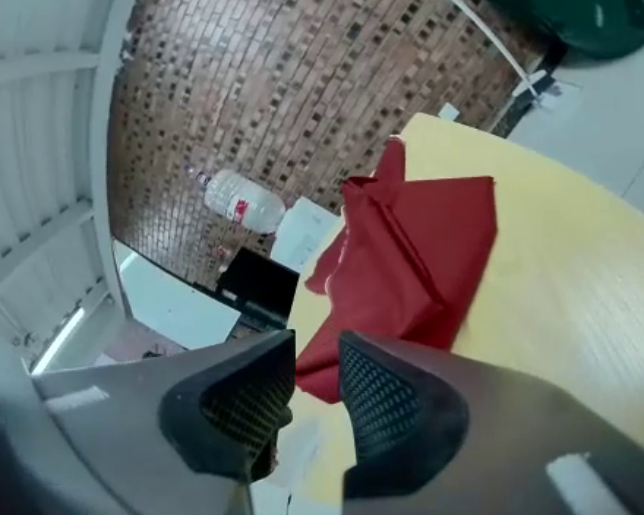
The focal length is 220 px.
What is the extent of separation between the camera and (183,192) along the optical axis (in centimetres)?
145.0

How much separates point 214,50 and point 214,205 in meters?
0.899

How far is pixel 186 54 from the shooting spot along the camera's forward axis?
0.843 m

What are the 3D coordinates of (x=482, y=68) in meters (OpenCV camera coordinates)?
(0.872, -0.971, 0.769)

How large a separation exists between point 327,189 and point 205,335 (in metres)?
1.398

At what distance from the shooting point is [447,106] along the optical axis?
937 millimetres

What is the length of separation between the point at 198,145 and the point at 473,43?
173.5cm

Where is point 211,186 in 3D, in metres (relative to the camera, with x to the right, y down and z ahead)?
(-0.592, -0.368, 1.065)

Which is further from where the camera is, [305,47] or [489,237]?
[305,47]

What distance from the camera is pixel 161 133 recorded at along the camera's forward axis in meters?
1.167

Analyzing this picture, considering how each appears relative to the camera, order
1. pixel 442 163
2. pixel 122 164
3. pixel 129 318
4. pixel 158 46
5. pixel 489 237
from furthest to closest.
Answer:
1. pixel 129 318
2. pixel 122 164
3. pixel 158 46
4. pixel 442 163
5. pixel 489 237

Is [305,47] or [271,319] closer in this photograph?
[305,47]

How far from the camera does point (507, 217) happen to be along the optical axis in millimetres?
157

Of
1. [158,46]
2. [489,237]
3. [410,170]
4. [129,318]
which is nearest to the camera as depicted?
[489,237]

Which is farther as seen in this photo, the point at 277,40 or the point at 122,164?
the point at 122,164

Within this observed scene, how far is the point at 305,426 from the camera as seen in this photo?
0.962 feet

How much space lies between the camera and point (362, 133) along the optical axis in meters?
1.097

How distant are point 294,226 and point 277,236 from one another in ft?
0.528

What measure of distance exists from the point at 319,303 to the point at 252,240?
1.316m

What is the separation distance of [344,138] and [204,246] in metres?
1.438

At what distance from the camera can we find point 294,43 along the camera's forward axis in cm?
81.3

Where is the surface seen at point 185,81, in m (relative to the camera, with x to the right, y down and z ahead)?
(-0.832, -1.035, 0.946)

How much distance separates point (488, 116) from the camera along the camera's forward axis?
0.931m
